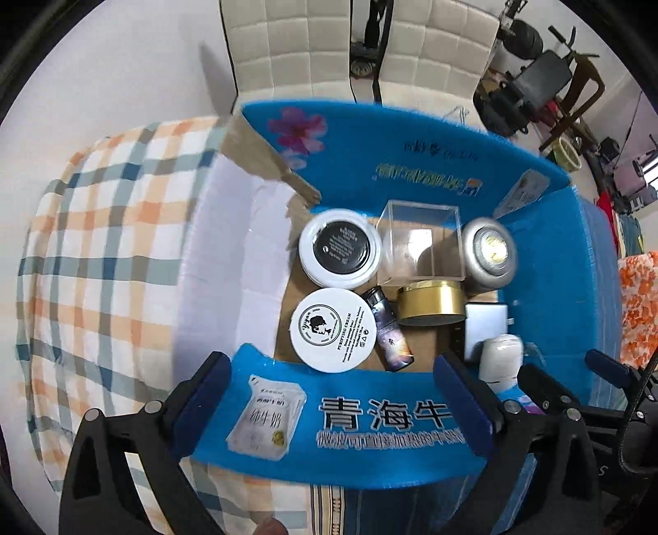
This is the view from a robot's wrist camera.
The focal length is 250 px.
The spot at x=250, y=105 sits 15.1cm from the camera.
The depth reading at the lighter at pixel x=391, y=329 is 22.0cm.
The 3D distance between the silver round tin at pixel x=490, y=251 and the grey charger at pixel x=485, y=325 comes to 6.8cm.
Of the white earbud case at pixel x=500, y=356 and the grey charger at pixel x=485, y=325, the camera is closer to the white earbud case.
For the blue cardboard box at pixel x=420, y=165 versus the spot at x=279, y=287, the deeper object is the spot at x=279, y=287.
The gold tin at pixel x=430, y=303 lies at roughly 18.3cm from the camera.
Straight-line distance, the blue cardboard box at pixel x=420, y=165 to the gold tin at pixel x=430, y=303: 11.7cm.
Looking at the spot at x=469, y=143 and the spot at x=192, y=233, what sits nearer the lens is the spot at x=192, y=233.
